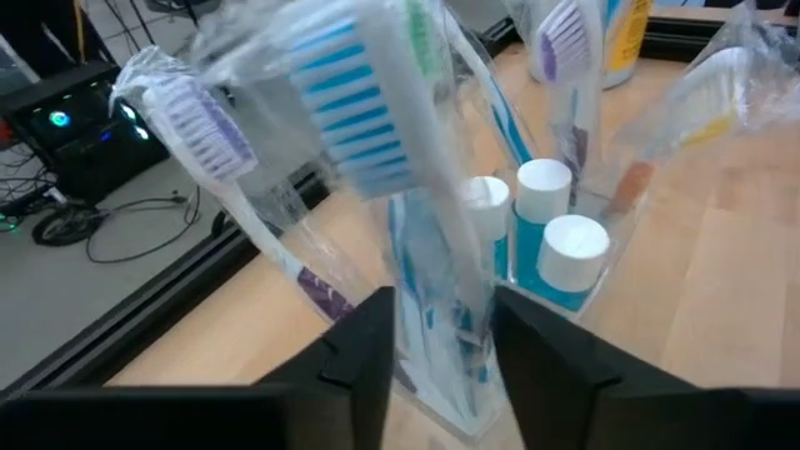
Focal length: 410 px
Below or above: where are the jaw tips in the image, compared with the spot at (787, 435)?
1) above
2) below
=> 1)
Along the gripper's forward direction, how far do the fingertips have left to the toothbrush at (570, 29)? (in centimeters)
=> 2.3 centimeters
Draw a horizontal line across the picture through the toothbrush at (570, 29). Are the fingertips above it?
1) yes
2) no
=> 2)
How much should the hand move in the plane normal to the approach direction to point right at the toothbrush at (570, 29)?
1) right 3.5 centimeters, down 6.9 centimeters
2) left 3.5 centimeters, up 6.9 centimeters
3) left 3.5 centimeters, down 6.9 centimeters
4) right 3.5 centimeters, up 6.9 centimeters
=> 4)
